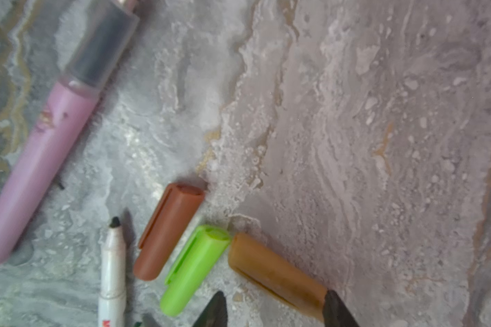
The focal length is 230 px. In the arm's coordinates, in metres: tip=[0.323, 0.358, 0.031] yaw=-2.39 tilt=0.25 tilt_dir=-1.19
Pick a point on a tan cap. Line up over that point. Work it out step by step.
Tan cap: pixel (254, 261)
Spot straight below the gripper: (272, 296)
Offset right in the image ≈ -0.008 m
Offset up in the image ≈ 0.017 m
Image right, in the arm's axes = (cos(yaw), sin(yaw)) = (cos(-2.39), sin(-2.39)) = (-0.731, -0.683)
Image up, in the arm's axes = (-sin(yaw), cos(yaw)) = (0.683, -0.731)
Move = offset right · image right + offset up · image up = -0.008 · (-0.731, -0.683) + 0.017 · (0.683, -0.731) = (0.017, -0.007) m
New position = tip + move = (0.323, 0.358) + (0.017, -0.007) = (0.340, 0.351) m
Distance to move = √(0.017² + (-0.007)²) = 0.018 m
Lined up before the move (within 0.02 m)? 0.018 < 0.02, so yes
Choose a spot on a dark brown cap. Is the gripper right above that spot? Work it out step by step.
Dark brown cap: pixel (181, 199)
Spot straight below the gripper: (272, 296)
Offset right in the image ≈ -0.035 m
Offset up in the image ≈ 0.043 m
Image right, in the arm's axes = (cos(yaw), sin(yaw)) = (cos(-2.39), sin(-2.39)) = (-0.731, -0.683)
Image up, in the arm's axes = (-sin(yaw), cos(yaw)) = (0.683, -0.731)
Move = offset right · image right + offset up · image up = -0.035 · (-0.731, -0.683) + 0.043 · (0.683, -0.731) = (0.055, -0.008) m
New position = tip + move = (0.323, 0.358) + (0.055, -0.008) = (0.378, 0.350) m
Distance to move = √(0.055² + (-0.008)²) = 0.056 m
Lined up (within 0.02 m)? 0.056 ≥ 0.02, so no
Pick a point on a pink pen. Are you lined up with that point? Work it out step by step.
Pink pen: pixel (75, 93)
Spot straight below the gripper: (272, 296)
Offset right in the image ≈ -0.066 m
Offset up in the image ≈ 0.078 m
Image right, in the arm's axes = (cos(yaw), sin(yaw)) = (cos(-2.39), sin(-2.39)) = (-0.731, -0.683)
Image up, in the arm's axes = (-sin(yaw), cos(yaw)) = (0.683, -0.731)
Move = offset right · image right + offset up · image up = -0.066 · (-0.731, -0.683) + 0.078 · (0.683, -0.731) = (0.102, -0.012) m
New position = tip + move = (0.323, 0.358) + (0.102, -0.012) = (0.425, 0.346) m
Distance to move = √(0.102² + (-0.012)²) = 0.103 m
Lined up (within 0.02 m)? 0.103 ≥ 0.02, so no
